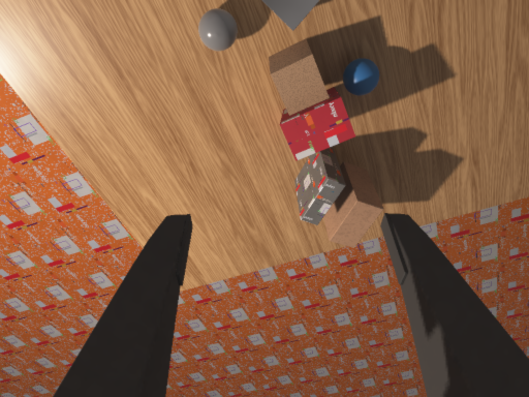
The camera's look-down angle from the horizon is 53°.
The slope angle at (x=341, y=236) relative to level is 1°.
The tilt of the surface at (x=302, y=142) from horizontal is 15°.
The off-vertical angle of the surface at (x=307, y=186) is 0°.
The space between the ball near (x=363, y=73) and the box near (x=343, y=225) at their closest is 10 cm.
